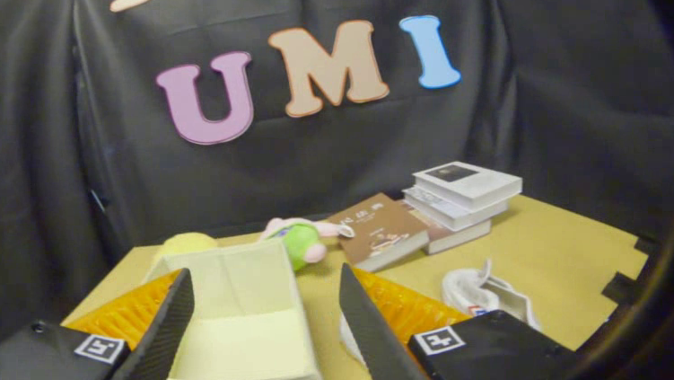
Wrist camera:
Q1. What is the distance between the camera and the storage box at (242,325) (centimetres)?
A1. 39.6 centimetres, roughly.

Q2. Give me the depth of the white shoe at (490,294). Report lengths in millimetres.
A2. Roughly 329 millimetres from the viewpoint.

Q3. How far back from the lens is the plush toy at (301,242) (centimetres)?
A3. I'd say 53.3 centimetres.

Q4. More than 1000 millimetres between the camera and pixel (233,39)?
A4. No

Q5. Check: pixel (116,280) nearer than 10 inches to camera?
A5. No

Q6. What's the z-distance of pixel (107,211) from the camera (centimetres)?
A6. Roughly 79.4 centimetres.

